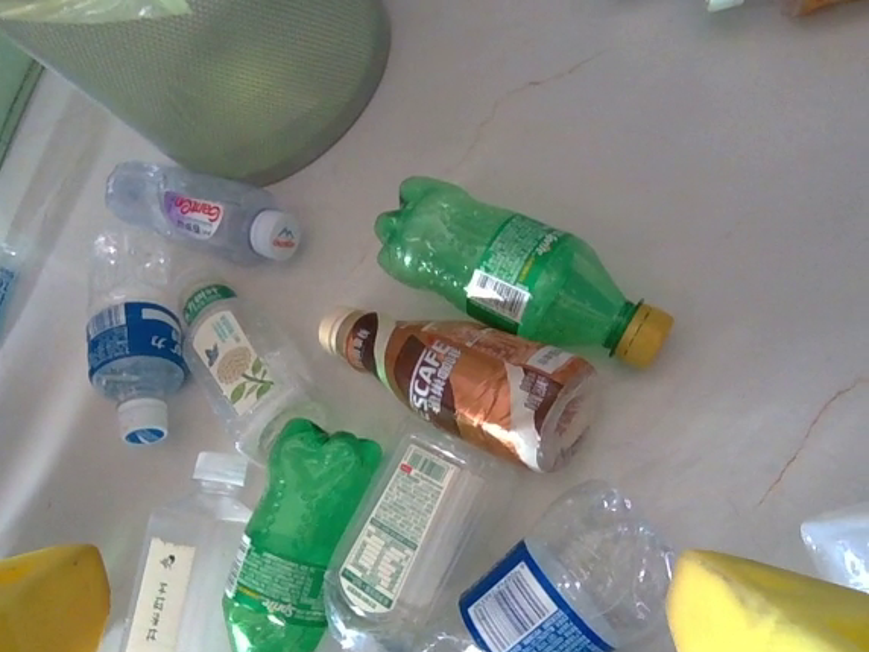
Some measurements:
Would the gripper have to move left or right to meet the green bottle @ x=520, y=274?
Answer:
right
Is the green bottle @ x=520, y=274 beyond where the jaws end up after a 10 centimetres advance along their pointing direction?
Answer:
yes
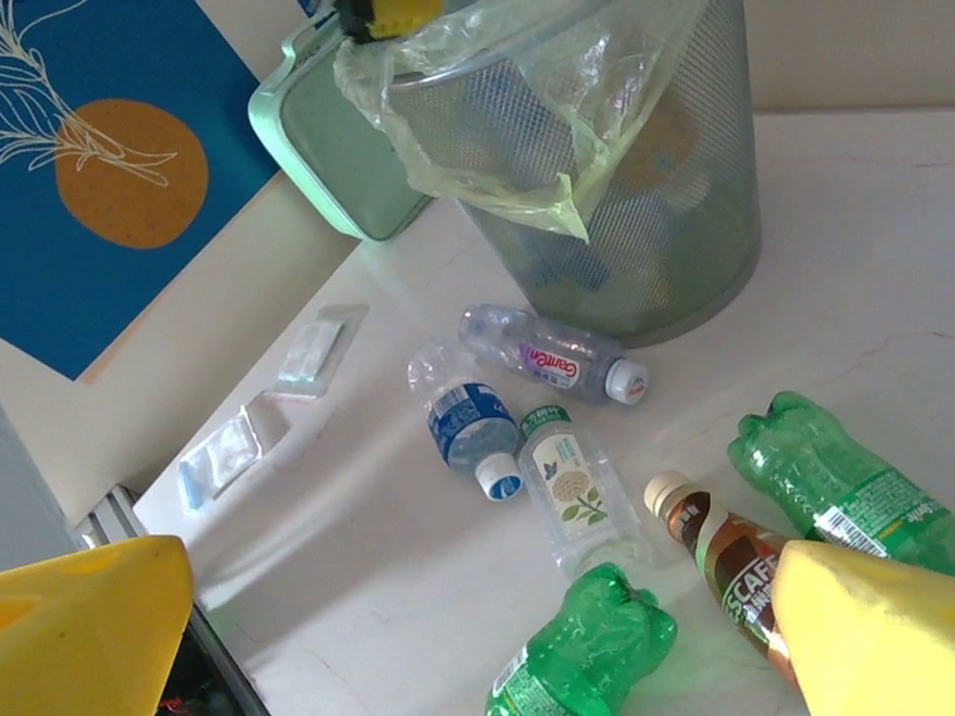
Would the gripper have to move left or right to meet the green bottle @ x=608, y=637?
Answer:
right
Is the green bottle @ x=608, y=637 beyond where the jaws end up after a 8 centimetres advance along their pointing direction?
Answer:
yes
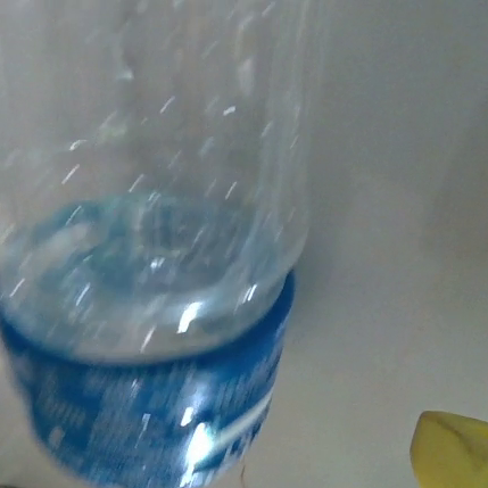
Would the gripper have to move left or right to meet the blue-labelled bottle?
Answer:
left
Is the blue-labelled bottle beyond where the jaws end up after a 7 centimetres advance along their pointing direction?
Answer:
no
